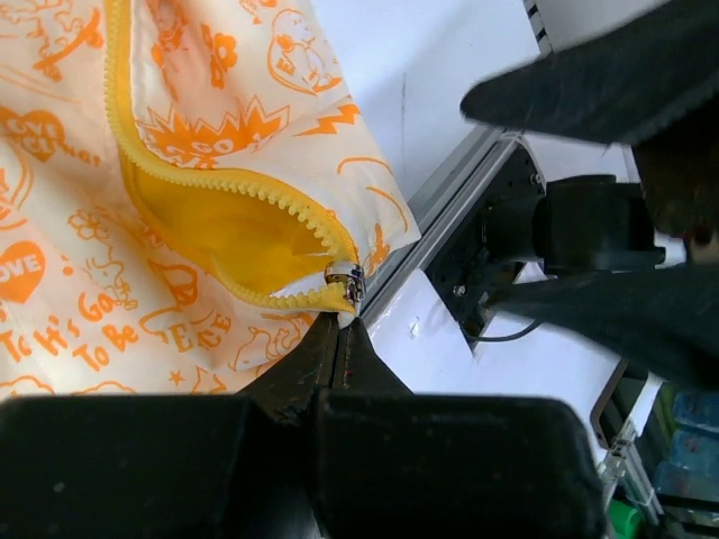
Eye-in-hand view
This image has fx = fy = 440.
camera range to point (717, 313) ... 4.7in.
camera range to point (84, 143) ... 8.9in.
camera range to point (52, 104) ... 8.7in.
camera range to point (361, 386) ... 3.3in.
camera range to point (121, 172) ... 9.1in.
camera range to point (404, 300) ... 15.1in.
